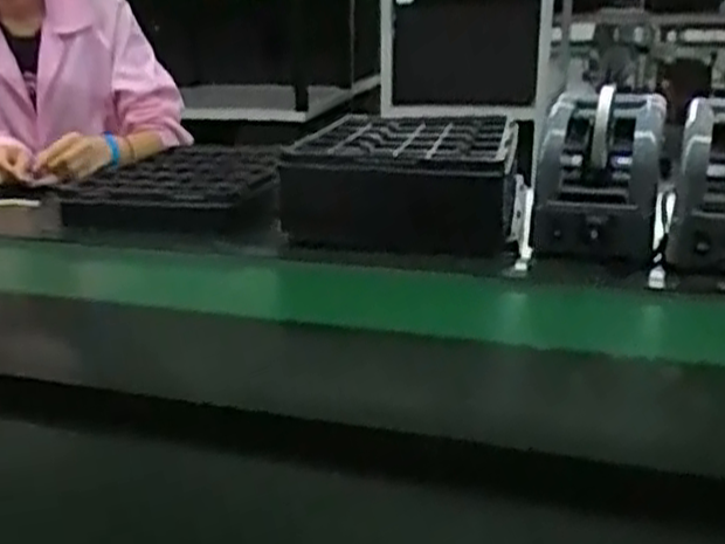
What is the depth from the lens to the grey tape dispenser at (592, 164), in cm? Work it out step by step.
Edges: (605, 86), (605, 261)
Real span parallel to the image plane ~ 17.7 cm
Span in pixels = 261 - 86 = 175 px
Focal length ~ 900 px
Depth = focal length * real span / span in pixels = 900 * 17.7 / 175 = 91.0 cm
